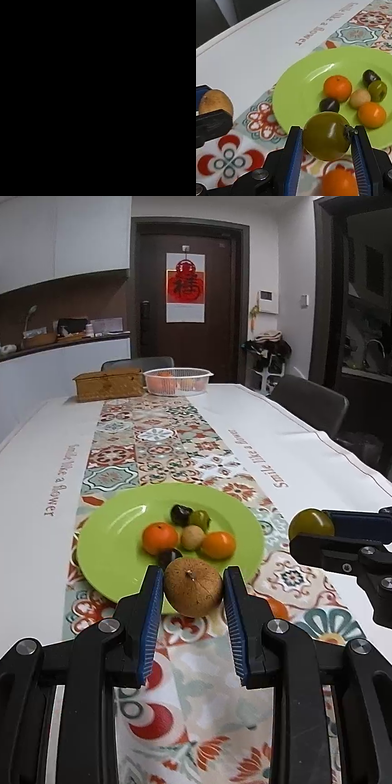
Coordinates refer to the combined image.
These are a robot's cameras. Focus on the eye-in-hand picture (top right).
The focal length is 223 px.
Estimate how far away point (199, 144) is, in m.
0.112
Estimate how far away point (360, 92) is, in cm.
29.8
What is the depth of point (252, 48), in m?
0.485
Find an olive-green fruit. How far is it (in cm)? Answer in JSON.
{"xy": [326, 140], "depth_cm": 11.4}
